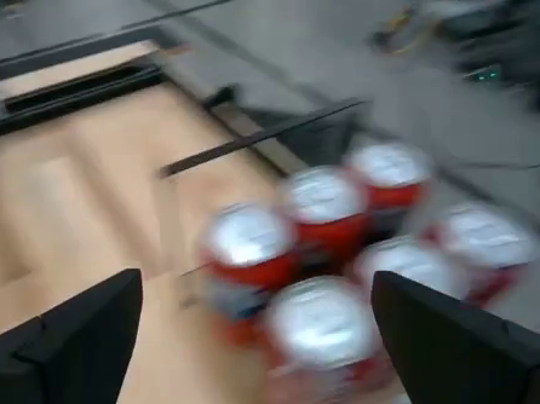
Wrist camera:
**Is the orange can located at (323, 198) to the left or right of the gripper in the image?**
right

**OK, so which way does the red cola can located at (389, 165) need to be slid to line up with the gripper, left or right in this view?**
left

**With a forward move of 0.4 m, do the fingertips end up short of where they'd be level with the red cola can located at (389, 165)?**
no

